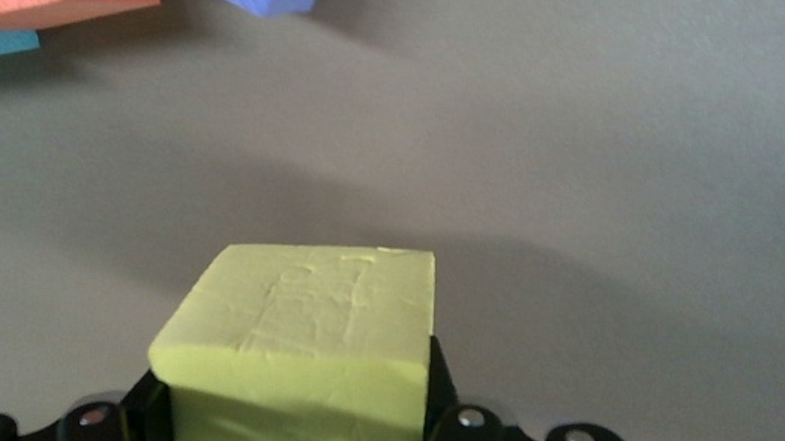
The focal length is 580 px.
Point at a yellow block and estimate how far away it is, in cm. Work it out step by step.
Location: (293, 353)
Opposite edges: (162, 379), (427, 379)
Apparent span = 427 - 162 = 265 px
True span ~ 5.8 cm
Distance from the camera = focal length * true span / apparent span = 580 * 5.8 / 265 = 12.7 cm
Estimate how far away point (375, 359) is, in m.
0.12
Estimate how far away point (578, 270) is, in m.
0.23
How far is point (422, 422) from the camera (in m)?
0.12
